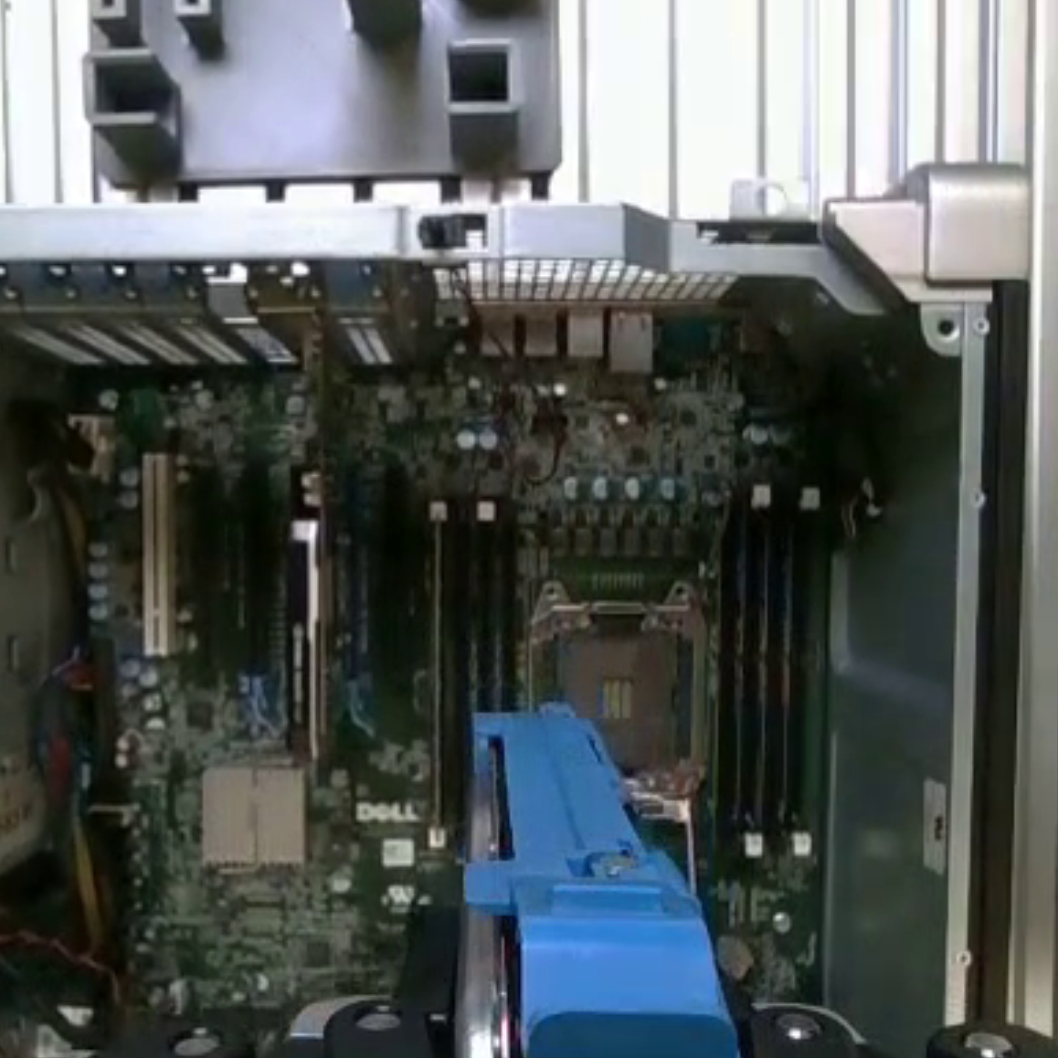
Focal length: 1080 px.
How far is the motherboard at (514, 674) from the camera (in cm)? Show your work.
True span ≈ 31.0 cm
Edge pixels: (111, 700), (820, 656)
Apparent span = sqrt((820 - 111)^2 + (700 - 656)^2) = 710 px
Distance = focal length * true span / apparent span = 1080 * 31.0 / 710 = 47.2 cm
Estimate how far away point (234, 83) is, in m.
0.470
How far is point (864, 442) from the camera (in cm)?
42.1
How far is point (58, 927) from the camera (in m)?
0.461
